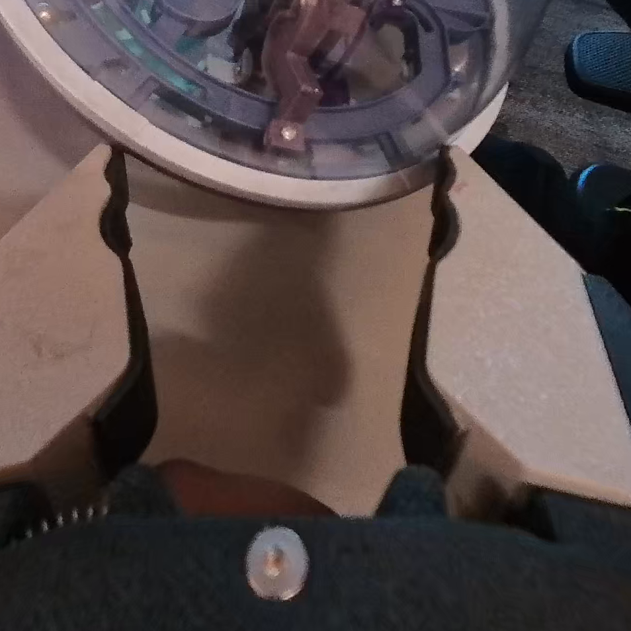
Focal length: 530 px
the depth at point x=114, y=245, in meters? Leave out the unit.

0.099

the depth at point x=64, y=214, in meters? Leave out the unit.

0.096

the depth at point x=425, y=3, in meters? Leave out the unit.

0.101

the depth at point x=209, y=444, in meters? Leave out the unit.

0.168

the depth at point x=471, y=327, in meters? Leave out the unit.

0.083

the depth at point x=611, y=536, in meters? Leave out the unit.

0.064

